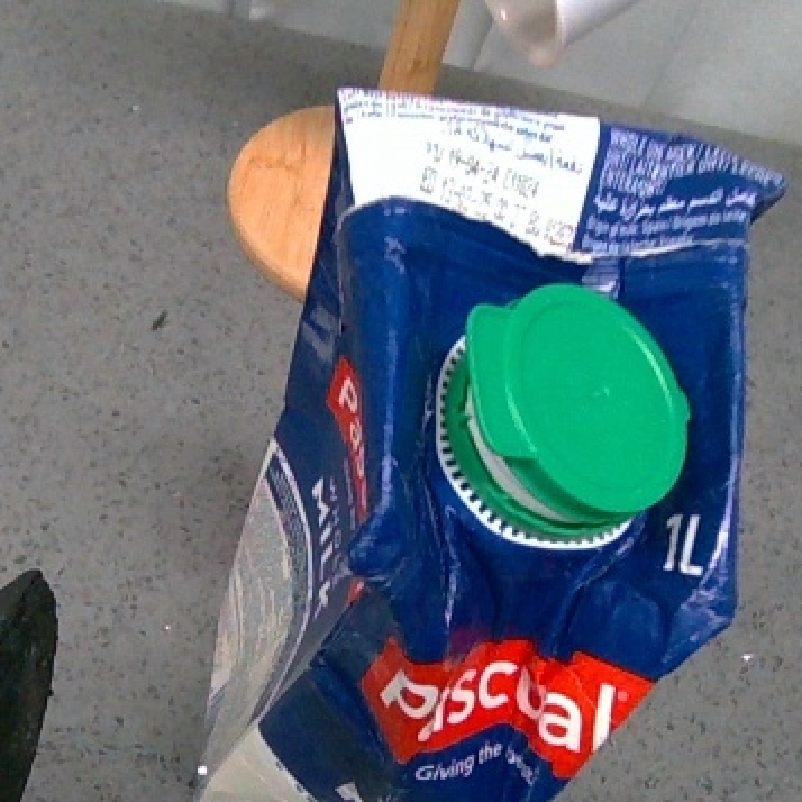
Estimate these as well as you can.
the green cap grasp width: 31 mm.
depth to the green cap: 109 mm.
